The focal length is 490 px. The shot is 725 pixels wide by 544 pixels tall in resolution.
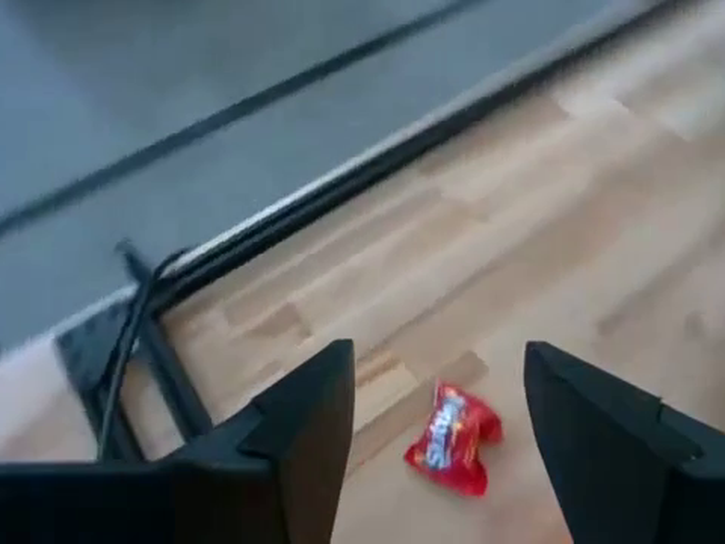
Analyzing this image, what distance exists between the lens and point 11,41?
2070 mm

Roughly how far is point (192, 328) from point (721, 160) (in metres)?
0.523

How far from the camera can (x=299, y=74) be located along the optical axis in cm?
180.6

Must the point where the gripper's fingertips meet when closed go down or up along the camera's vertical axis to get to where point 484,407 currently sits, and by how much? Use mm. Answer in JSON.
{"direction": "down", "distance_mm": 80}

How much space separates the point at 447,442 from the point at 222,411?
0.180 metres

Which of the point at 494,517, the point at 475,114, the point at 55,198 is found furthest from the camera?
the point at 55,198

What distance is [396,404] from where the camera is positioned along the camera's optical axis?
1.258 ft

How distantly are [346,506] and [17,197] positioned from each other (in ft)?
5.833

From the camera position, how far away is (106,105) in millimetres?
1839

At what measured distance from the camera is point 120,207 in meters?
1.601

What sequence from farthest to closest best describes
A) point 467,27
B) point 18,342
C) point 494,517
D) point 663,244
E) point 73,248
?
point 467,27, point 73,248, point 18,342, point 663,244, point 494,517

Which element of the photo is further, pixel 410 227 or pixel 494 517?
pixel 410 227

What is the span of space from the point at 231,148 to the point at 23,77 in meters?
0.968

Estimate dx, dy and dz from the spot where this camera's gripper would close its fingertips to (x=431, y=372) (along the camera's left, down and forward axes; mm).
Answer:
(-38, 61, 283)

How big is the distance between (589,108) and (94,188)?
1608 mm

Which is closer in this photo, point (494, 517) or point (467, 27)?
point (494, 517)

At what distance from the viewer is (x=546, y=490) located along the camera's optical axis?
0.342 m

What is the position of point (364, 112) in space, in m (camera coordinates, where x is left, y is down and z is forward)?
(-0.011, -0.543, 1.678)

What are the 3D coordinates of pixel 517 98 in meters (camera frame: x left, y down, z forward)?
(-0.166, -0.185, 0.514)

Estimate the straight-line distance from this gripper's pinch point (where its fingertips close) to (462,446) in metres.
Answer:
0.258

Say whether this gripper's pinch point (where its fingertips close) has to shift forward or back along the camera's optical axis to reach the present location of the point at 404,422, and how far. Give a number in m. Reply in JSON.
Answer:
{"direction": "forward", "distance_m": 0.268}

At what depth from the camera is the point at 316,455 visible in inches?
2.89

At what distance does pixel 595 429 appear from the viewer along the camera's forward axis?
0.240ft

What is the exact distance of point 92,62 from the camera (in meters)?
1.961

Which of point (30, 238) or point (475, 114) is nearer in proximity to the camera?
point (475, 114)

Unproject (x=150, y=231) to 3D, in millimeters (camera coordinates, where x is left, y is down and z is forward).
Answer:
(644, -122, 1539)

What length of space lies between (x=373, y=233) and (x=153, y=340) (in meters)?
0.209
